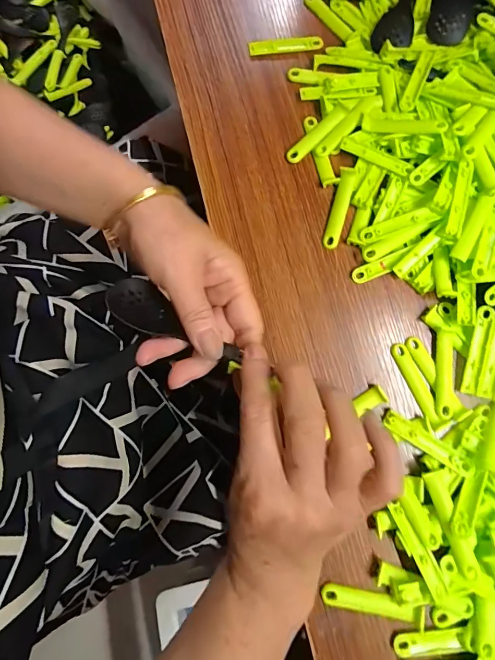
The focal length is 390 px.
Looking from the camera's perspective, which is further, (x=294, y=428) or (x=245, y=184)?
(x=245, y=184)

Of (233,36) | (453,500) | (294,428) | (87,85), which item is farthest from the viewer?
(87,85)

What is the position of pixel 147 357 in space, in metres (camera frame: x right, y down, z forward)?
(-0.065, 0.014, 0.269)

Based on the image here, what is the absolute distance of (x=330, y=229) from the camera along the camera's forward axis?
13.65 inches

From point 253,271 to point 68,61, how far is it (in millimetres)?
606

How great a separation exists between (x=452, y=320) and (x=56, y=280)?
1.360 ft

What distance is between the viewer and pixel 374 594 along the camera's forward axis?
0.333m

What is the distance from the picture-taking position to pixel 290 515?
0.226 m

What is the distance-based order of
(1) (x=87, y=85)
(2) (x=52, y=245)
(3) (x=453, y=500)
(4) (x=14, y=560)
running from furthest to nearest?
(1) (x=87, y=85)
(2) (x=52, y=245)
(3) (x=453, y=500)
(4) (x=14, y=560)

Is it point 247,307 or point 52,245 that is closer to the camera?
point 247,307

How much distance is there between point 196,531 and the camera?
0.481m

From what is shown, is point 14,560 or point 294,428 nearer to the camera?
point 294,428

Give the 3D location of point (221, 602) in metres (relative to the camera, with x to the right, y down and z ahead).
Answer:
(-0.015, 0.167, 0.278)

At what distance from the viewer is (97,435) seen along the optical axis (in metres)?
0.387

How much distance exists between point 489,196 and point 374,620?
13.95 inches

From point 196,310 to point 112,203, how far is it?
0.332 feet

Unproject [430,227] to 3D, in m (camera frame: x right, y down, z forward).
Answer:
(0.165, -0.096, 0.331)

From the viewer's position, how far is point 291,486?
0.733 feet

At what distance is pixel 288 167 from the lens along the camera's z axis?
357mm

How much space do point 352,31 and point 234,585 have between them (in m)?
0.488

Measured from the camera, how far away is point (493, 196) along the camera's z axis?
0.317 m

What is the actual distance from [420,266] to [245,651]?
0.302 m

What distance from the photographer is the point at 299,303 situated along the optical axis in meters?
0.348
